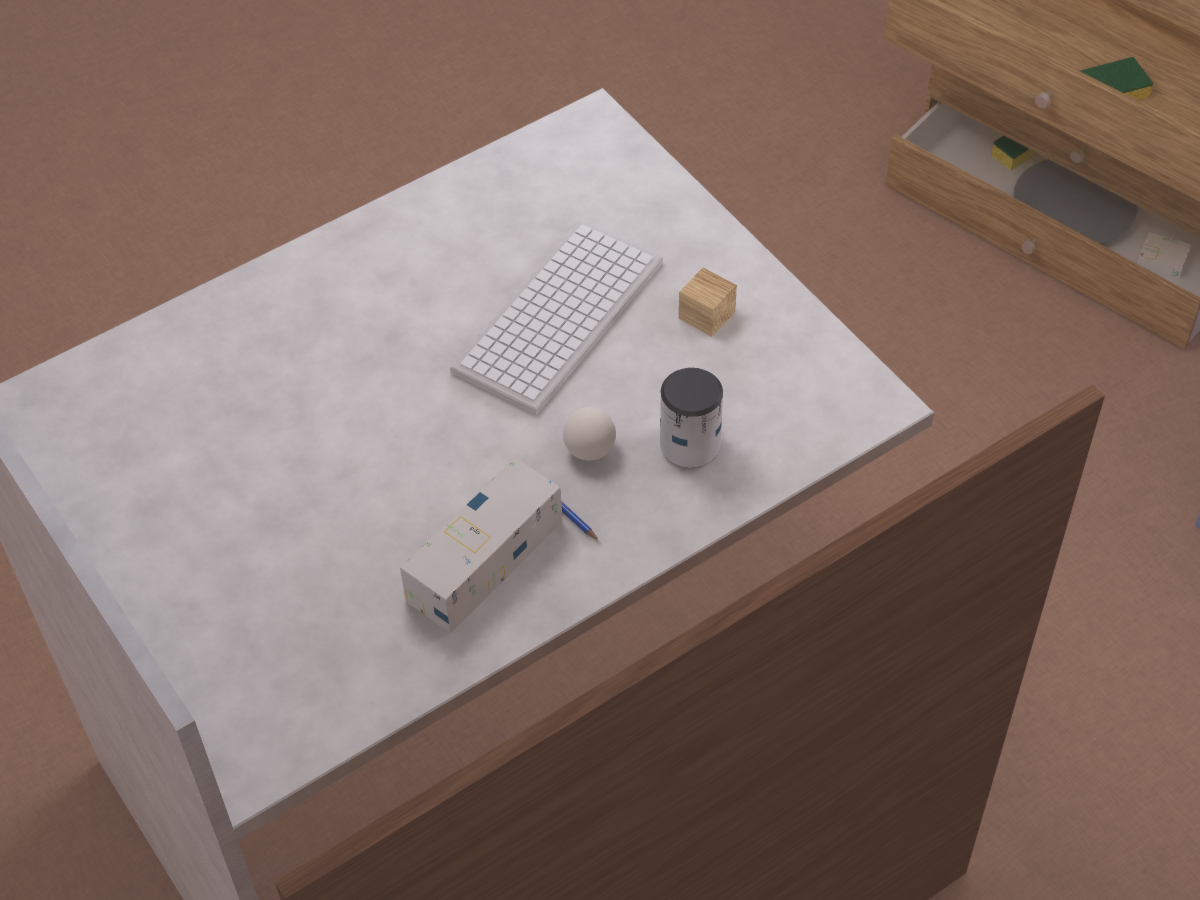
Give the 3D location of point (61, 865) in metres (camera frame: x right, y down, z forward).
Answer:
(-0.843, 0.651, 3.159)

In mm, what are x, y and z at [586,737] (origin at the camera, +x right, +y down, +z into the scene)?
(-13, 284, 1992)

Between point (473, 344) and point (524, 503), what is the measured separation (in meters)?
0.305

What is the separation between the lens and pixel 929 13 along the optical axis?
3.519m

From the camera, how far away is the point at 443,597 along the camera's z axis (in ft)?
7.410

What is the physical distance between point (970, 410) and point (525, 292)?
132.5 cm

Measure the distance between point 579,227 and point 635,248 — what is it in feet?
0.270

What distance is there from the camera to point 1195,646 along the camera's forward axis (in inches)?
132.44

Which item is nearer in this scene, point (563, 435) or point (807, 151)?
point (563, 435)

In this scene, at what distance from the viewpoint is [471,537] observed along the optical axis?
2.307 m

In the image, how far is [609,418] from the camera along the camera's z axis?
95.80 inches

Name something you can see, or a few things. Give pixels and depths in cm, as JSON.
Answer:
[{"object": "ball", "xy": [589, 433], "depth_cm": 241.2}]

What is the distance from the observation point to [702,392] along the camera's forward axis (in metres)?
2.380

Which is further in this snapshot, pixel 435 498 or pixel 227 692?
pixel 435 498

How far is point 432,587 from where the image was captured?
2.267 meters

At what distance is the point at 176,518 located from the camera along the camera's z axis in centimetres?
241.8

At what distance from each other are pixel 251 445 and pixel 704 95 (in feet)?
6.446
